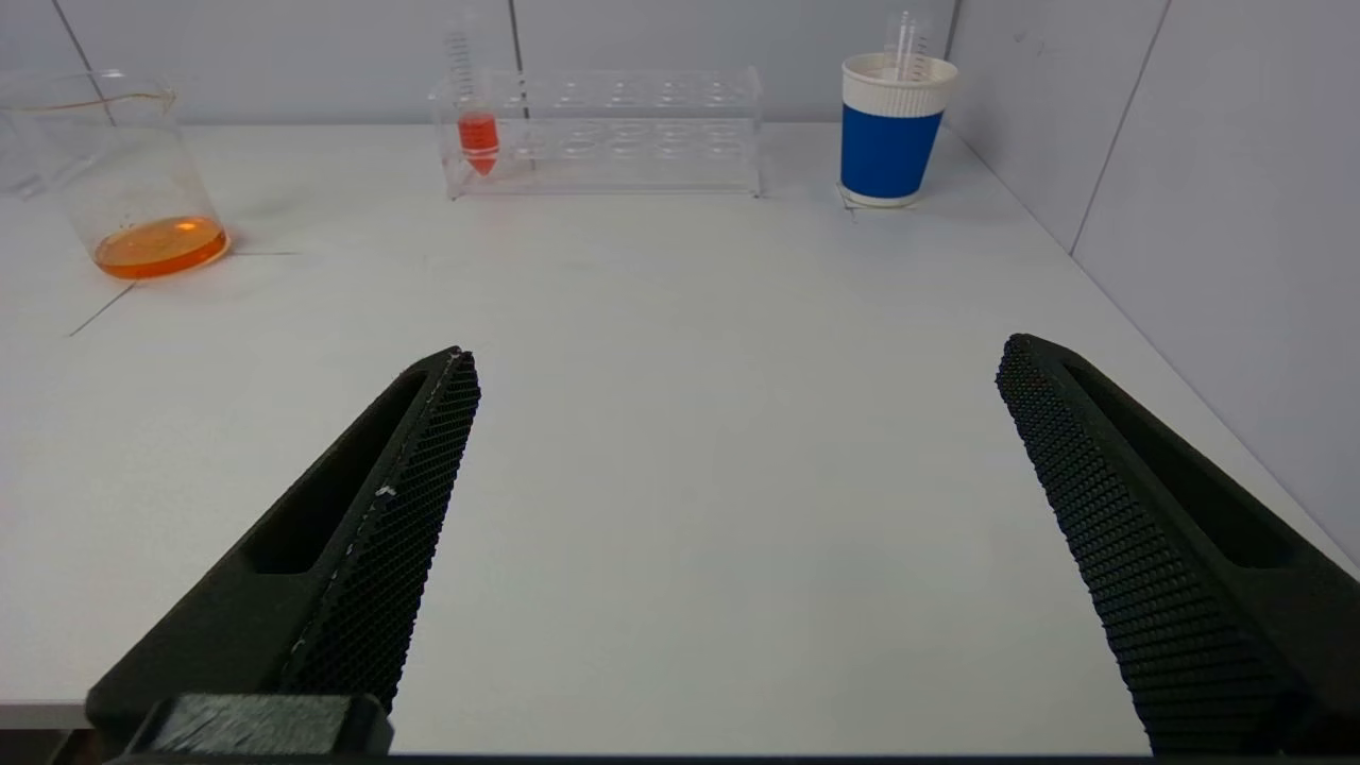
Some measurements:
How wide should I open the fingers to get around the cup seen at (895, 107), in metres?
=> 0.062
